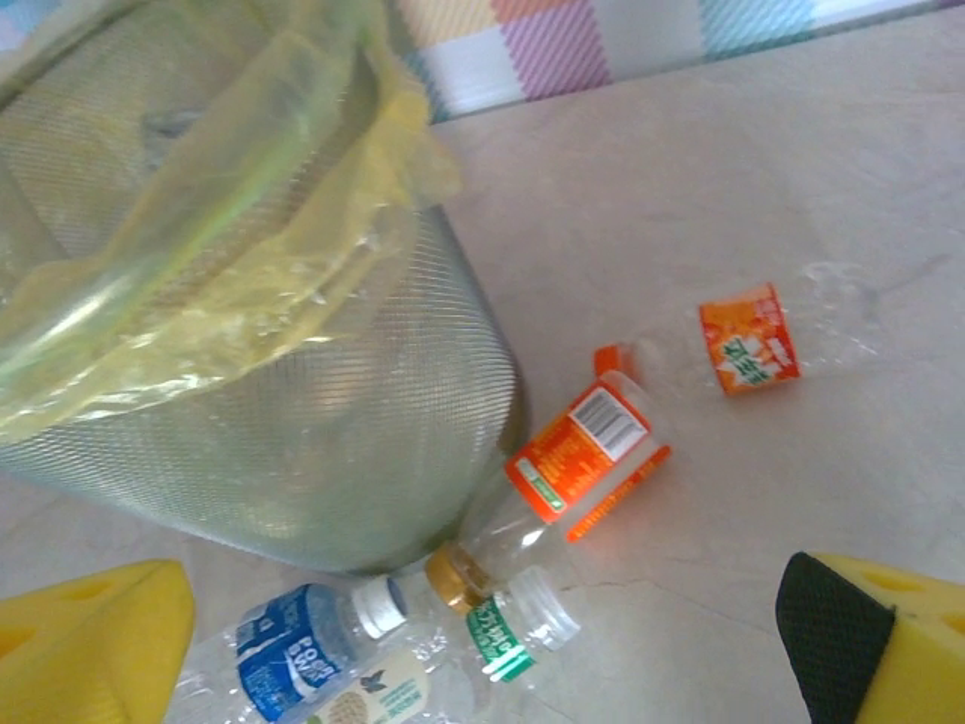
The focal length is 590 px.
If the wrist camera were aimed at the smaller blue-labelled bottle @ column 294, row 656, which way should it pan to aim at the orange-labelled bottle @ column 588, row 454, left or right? Right.
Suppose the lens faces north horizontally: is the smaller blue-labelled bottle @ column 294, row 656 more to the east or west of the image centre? West.
